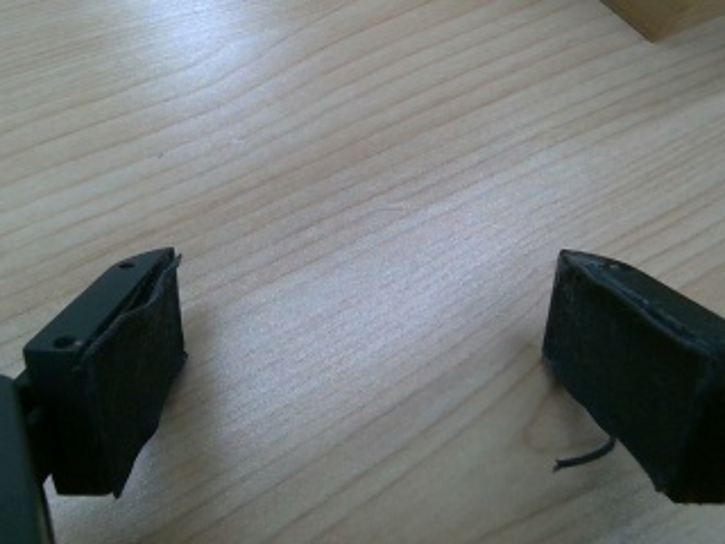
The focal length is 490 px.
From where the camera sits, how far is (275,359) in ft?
0.340

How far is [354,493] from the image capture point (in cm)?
9.4

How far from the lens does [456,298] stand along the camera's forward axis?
0.113 meters

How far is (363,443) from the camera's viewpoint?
9.8 centimetres

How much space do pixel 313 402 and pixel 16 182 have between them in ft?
0.311

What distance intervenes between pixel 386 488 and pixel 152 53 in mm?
134

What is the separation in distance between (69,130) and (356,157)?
7.9 centimetres

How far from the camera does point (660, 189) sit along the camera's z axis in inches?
5.16

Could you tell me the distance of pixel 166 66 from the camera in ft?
0.455

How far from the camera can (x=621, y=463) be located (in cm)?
10.0

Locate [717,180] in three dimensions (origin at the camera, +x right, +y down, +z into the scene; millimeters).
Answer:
(90, -23, 134)

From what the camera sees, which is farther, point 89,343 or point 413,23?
point 413,23

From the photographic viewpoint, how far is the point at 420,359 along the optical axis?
0.349ft

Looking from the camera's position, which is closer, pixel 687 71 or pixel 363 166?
pixel 363 166

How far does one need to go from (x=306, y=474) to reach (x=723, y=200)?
12.1 centimetres

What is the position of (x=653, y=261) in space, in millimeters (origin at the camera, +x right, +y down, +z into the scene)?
(68, -2, 122)

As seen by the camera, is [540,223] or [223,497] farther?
[540,223]
